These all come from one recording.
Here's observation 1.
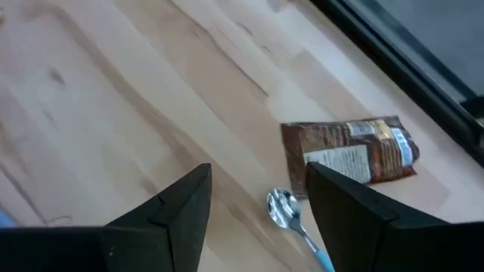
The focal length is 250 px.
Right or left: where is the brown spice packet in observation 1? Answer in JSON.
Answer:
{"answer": "right"}
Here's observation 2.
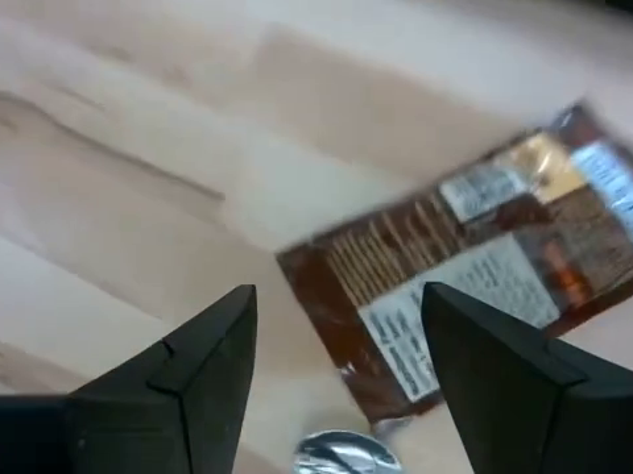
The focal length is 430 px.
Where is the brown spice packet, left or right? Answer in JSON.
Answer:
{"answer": "right"}
